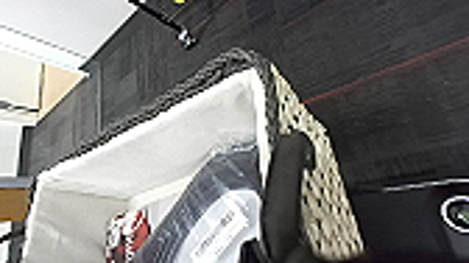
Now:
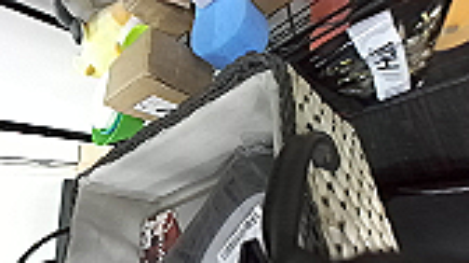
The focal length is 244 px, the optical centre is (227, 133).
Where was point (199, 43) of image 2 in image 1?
out of view
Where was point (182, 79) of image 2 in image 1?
out of view
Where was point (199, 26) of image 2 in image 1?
out of view
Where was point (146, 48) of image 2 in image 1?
out of view
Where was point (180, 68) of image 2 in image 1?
out of view
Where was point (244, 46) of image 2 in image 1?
out of view
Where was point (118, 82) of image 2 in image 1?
out of view
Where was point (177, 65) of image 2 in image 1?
out of view
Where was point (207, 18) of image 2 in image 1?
out of view
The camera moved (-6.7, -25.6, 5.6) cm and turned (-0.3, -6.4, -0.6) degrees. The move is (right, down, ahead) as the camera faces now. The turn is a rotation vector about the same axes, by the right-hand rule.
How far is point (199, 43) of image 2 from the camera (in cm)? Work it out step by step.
Match in image 1: out of view, so can't triangulate
Estimated depth ≈ 38.8 cm
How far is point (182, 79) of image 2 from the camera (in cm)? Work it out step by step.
Match in image 1: out of view, so can't triangulate
Estimated depth ≈ 40.7 cm
